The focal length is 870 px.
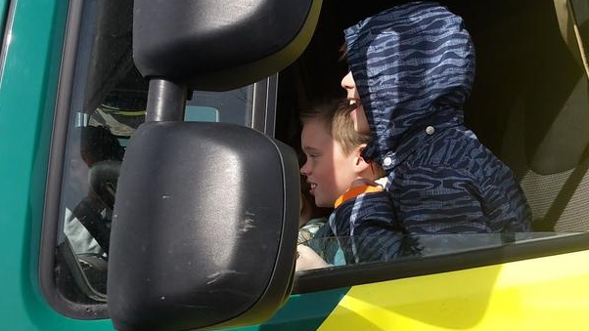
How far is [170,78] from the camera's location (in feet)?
3.12

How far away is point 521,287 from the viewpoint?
121cm

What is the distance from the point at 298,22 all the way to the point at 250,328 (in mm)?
454

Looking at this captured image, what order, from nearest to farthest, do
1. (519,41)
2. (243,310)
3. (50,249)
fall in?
(243,310) < (50,249) < (519,41)

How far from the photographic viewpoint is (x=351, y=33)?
5.53ft

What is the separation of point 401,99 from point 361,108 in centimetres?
20

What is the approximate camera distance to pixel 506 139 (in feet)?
6.18

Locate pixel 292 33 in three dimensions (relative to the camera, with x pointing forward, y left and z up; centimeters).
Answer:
(92, 0, 14)

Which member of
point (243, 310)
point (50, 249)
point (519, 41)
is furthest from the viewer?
point (519, 41)

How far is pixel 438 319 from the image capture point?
3.91 feet

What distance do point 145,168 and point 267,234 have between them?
0.15 meters

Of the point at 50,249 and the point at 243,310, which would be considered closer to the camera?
the point at 243,310

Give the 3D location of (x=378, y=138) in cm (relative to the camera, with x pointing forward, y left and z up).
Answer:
(161, -16, 5)

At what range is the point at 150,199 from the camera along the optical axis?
906 mm

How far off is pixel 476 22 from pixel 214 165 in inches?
50.2

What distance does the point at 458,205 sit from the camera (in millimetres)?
1449

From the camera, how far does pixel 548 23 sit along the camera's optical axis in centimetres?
182

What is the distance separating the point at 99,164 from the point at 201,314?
43cm

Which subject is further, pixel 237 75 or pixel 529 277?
pixel 529 277

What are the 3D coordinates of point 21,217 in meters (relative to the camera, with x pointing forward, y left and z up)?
(1.15, 0.36, -0.07)

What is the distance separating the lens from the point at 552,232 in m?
1.31

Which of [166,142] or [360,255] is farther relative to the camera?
[360,255]

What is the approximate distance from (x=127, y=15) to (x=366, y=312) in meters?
0.56
